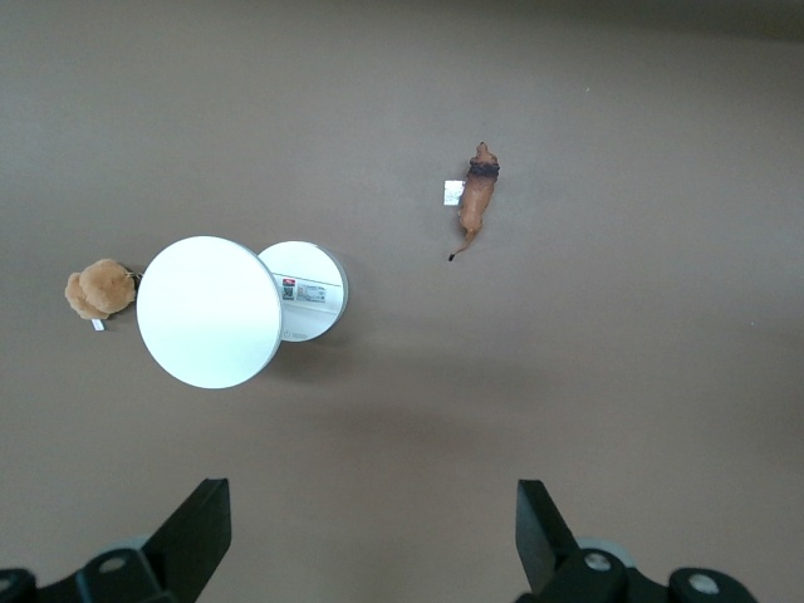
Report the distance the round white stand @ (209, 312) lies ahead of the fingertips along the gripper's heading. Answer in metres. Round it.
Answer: 0.21 m
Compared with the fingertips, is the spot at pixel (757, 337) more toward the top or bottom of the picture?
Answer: top
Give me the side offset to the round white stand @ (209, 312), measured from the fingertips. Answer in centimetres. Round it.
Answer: 14 cm left
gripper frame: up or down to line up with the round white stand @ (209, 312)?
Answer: up
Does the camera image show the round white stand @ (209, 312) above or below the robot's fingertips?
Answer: above
